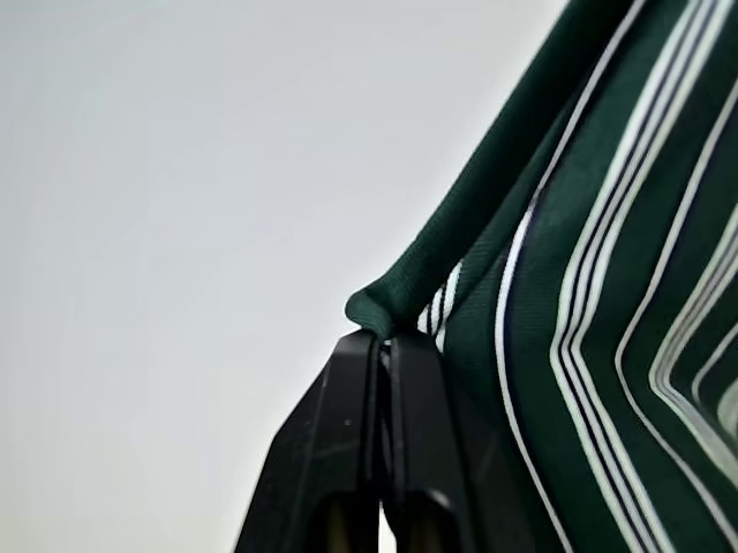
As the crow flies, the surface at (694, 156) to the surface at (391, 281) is 143 millimeters.
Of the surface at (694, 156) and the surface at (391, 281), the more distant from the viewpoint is the surface at (694, 156).
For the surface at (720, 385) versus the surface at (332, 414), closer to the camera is the surface at (332, 414).
